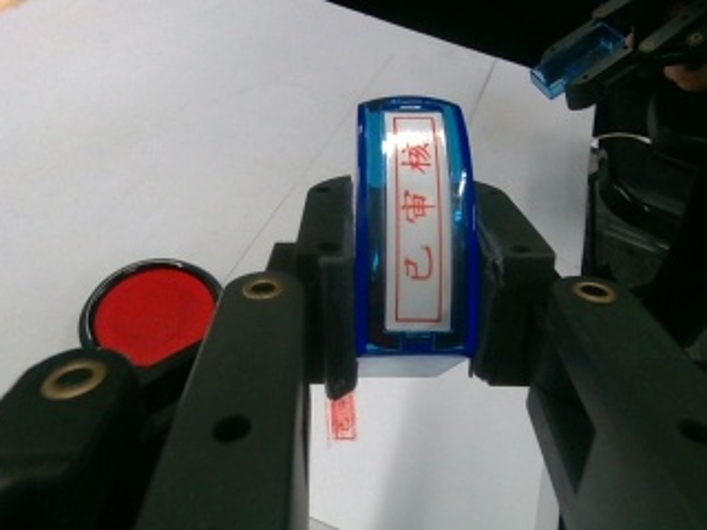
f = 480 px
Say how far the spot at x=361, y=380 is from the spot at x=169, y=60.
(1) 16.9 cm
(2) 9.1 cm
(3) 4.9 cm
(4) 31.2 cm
(4)
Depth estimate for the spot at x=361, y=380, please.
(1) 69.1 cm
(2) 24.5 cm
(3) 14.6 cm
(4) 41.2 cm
(2)
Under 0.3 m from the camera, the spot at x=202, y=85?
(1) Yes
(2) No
(2)
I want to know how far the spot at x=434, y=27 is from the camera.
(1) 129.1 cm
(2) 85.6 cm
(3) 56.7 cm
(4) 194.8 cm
(3)
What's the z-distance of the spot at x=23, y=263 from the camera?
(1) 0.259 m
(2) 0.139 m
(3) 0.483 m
(1)
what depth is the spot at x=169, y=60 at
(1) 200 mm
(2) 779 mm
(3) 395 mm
(3)
